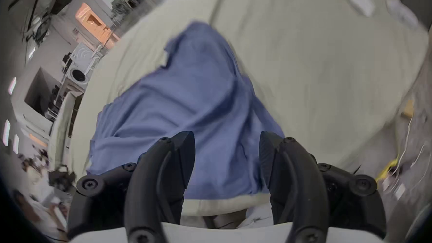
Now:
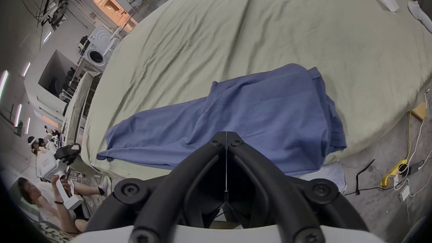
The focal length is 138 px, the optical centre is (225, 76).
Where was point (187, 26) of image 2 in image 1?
[158, 47]
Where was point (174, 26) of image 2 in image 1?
[146, 46]
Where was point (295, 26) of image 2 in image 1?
[259, 40]
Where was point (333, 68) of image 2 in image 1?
[299, 85]
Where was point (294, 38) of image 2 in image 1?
[257, 55]
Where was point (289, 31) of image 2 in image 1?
[252, 47]
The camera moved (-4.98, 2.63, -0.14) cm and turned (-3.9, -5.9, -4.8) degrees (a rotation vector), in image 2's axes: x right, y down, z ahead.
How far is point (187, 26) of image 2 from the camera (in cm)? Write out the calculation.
Match in image 1: (158, 47)
Lens distortion: too large to triangulate
Estimated depth ≈ 49.3 cm
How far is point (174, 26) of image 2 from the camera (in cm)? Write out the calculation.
Match in image 1: (146, 46)
Lens distortion: too large to triangulate
Estimated depth ≈ 56.1 cm
